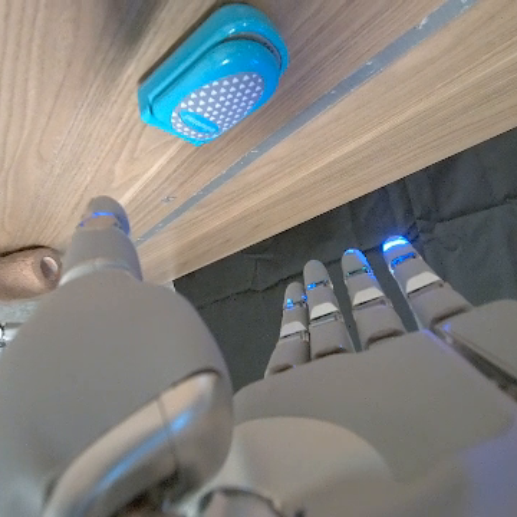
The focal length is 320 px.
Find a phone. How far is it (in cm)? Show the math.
Pixel: (210, 75)
Edge pixels: (164, 131), (273, 24)
Size in the image = sqrt((273 - 164)^2 + (131 - 24)^2) = 153 px
True size ≈ 8.2 cm
Depth = focal length * true size / size in the image = 320 * 8.2 / 153 = 17.2 cm
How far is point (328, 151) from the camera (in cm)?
33.9
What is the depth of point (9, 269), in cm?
41.9
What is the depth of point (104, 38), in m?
0.166
